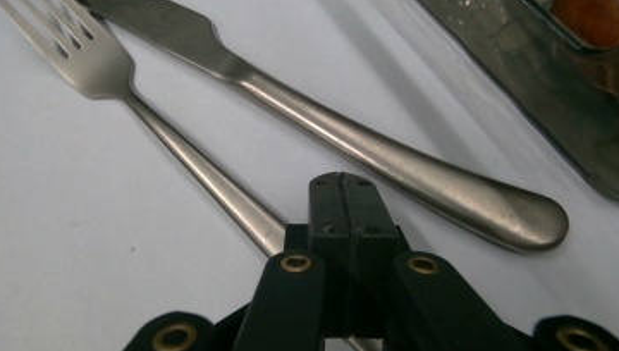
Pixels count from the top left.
1. Farther one, the surface at (614,105) or the fork at (97,59)? Don't guess: give missing if it isn't shown.
The fork at (97,59) is more distant.
2. Point to a white table. Don't guess: give missing if it isn't shown.
(30,253)
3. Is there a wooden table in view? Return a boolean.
false
